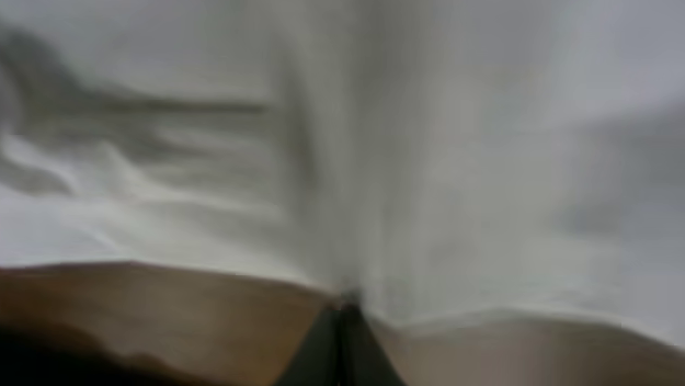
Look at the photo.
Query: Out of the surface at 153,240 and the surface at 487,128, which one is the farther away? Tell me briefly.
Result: The surface at 153,240 is the more distant one.
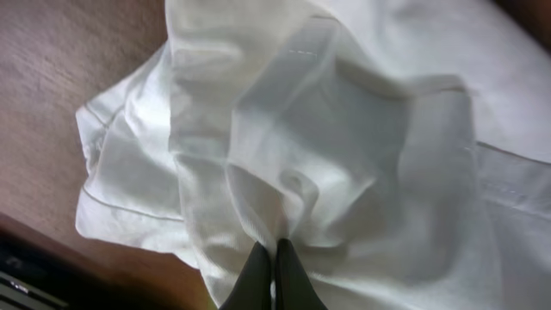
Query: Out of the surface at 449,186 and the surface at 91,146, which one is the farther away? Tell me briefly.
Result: The surface at 91,146 is the more distant one.
